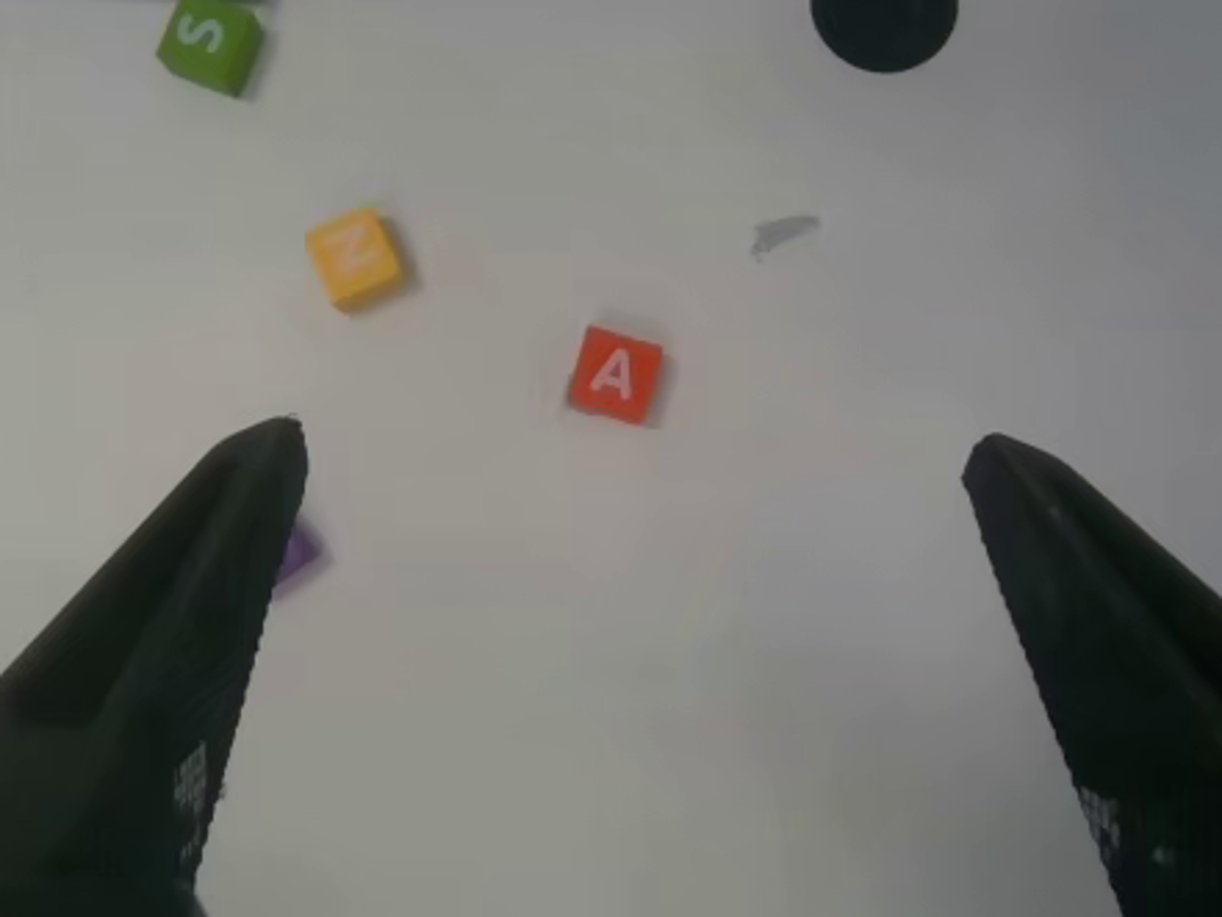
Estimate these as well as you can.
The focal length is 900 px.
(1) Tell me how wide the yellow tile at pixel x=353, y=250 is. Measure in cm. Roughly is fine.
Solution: 3 cm
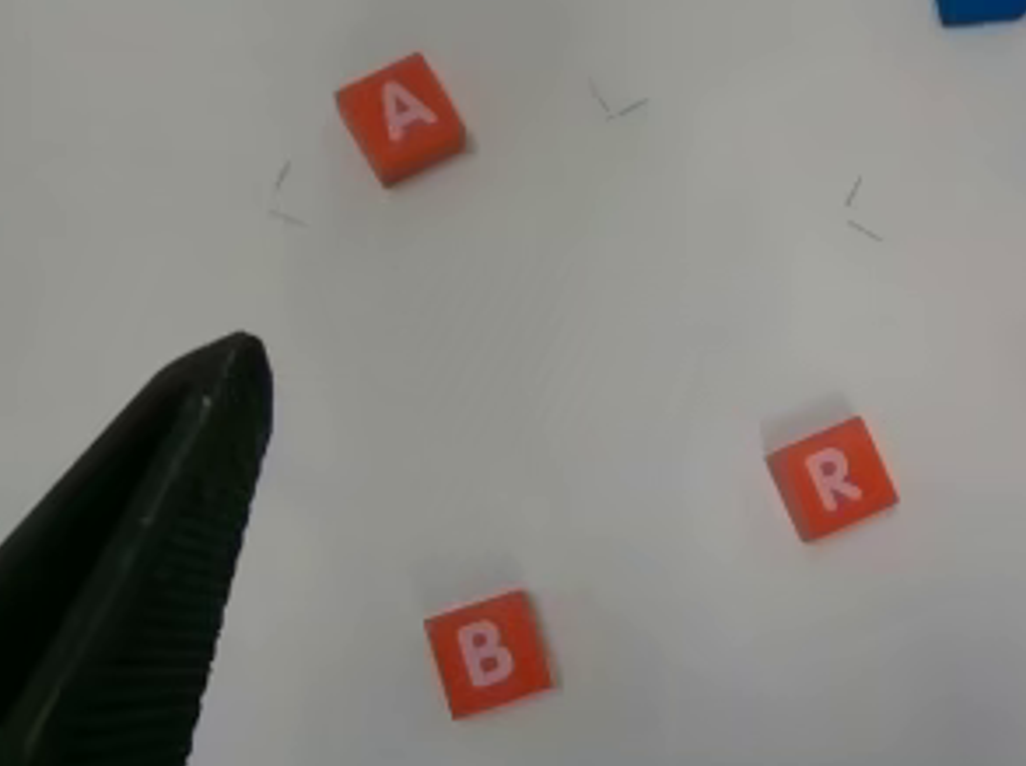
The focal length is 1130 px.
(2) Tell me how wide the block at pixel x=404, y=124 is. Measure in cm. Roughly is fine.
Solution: 3 cm
